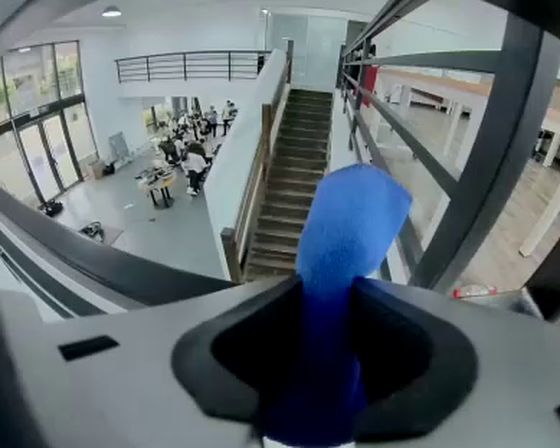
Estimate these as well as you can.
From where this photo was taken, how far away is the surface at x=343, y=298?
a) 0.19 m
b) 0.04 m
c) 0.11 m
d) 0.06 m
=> c
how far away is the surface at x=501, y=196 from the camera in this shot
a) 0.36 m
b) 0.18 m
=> b
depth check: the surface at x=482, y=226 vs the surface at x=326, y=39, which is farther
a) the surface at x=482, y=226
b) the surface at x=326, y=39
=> b
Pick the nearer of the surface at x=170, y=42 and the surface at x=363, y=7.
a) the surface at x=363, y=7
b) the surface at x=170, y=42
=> a
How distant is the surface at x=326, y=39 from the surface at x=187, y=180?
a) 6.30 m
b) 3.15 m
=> a
